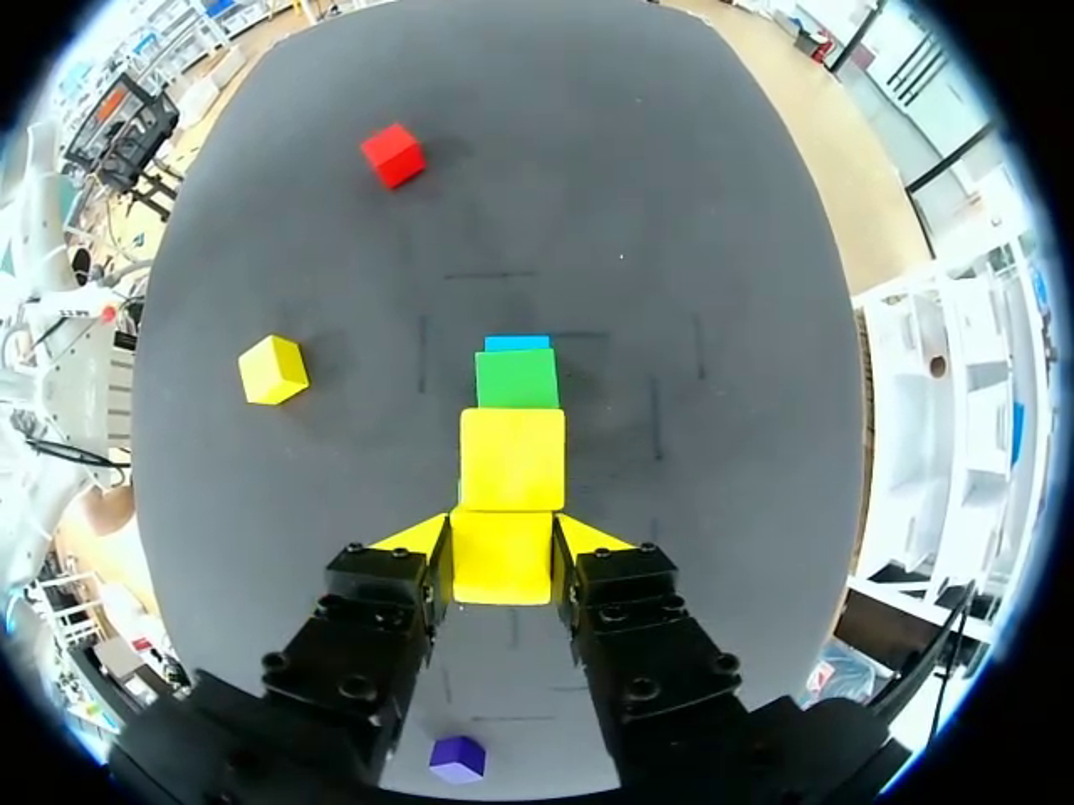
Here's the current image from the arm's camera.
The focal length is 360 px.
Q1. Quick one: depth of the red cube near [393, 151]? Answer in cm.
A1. 17.7 cm

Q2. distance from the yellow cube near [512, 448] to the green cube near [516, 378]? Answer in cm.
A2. 3.8 cm

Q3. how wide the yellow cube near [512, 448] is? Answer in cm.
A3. 3.0 cm

